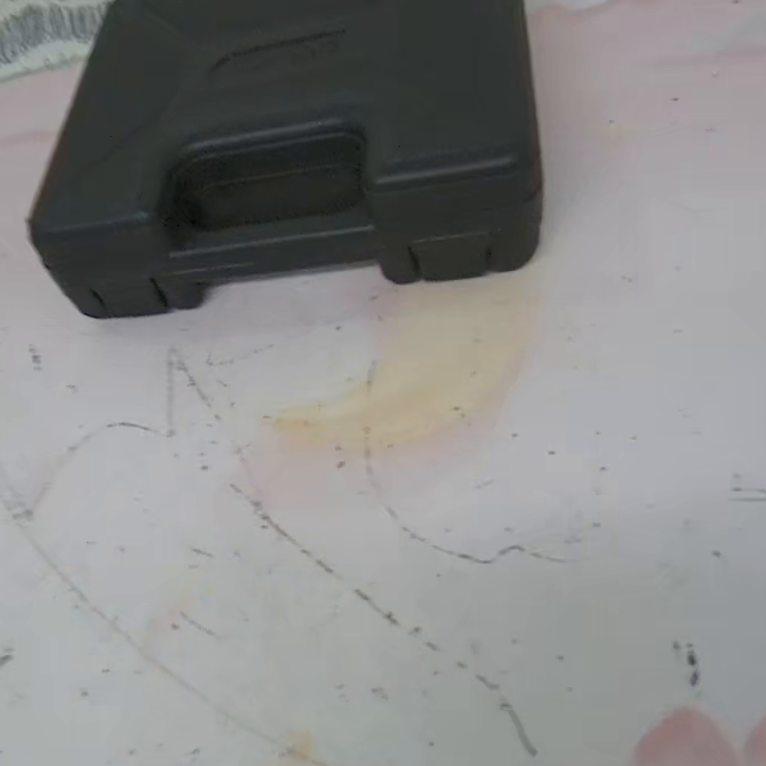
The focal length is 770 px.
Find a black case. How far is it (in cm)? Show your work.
Position in the image: (298, 118)
Endpoints: (58, 144), (531, 88)
Size in pixels = √((531 − 58)² + (144 − 88)²) = 476 px
Actual size ≈ 22.3 cm
Distance from the camera = focal length × actual size / size in pixels = 770 × 22.3 / 476 = 36.1 cm
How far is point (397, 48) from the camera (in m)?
0.35
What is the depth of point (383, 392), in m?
0.34
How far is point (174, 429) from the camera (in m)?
0.36
